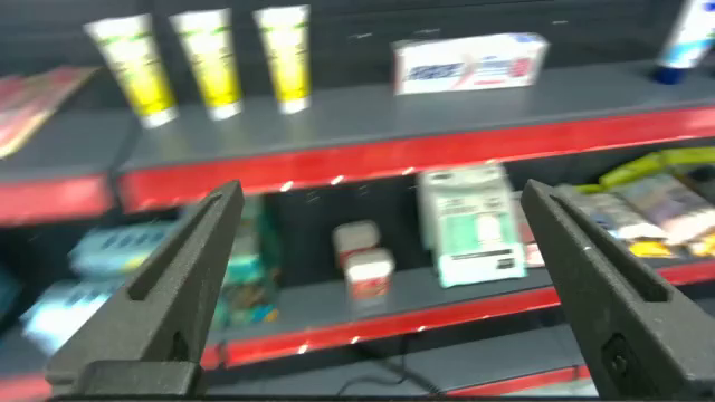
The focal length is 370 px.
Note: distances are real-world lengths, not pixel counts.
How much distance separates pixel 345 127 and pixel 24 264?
0.937 m

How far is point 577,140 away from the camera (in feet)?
1.435

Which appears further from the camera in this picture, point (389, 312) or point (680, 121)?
point (389, 312)

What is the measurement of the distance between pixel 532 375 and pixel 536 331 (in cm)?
13.5

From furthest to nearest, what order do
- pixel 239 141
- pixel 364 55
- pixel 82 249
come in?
pixel 82 249, pixel 364 55, pixel 239 141

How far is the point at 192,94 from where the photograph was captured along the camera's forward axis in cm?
50.7

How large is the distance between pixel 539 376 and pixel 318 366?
614 mm

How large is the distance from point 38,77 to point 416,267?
2.363 ft

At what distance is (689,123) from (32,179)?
756 millimetres

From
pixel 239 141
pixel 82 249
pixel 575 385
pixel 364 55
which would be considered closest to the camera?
pixel 239 141

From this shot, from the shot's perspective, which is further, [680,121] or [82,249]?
[82,249]

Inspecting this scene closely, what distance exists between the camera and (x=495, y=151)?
1.405 feet

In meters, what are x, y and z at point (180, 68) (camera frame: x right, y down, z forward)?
(-0.276, -0.214, 0.575)

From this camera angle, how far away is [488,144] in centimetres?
42.4

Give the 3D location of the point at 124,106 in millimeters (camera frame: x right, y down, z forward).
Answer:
(-306, -130, 483)

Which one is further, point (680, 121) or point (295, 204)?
point (295, 204)

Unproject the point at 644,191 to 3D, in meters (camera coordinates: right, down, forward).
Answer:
(0.696, -0.034, 0.885)

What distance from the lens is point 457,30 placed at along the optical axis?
658 millimetres

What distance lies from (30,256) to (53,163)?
2.215ft

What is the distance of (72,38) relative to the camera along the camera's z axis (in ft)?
1.872

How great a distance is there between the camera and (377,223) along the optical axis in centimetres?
85.9

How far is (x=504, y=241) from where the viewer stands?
750 mm

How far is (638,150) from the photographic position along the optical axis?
37.03 inches
